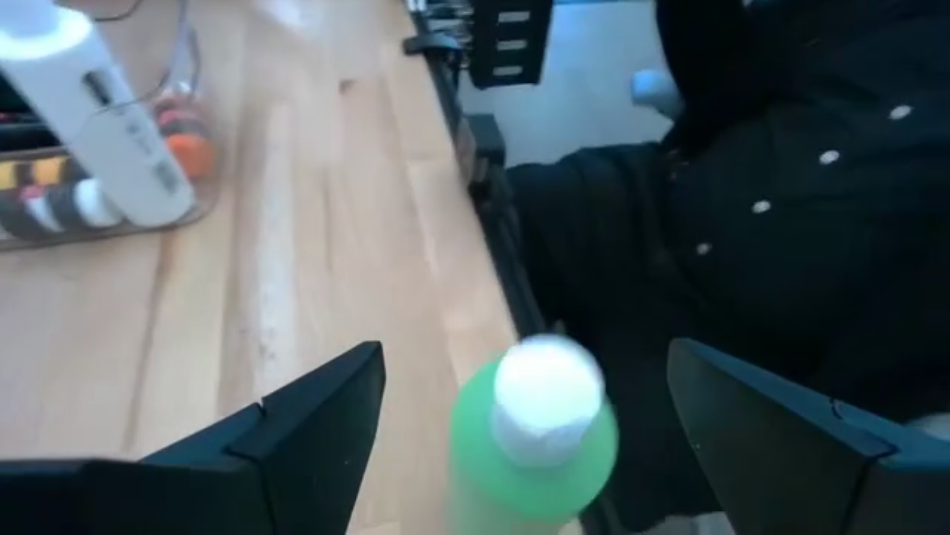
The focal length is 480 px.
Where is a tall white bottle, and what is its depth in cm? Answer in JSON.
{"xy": [61, 69], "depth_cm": 24.8}
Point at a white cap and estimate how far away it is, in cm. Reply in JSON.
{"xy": [31, 24], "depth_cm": 23.9}
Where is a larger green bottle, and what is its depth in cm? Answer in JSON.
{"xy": [532, 415], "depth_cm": 13.7}
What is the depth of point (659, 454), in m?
0.540
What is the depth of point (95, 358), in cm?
29.0
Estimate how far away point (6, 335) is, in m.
0.297
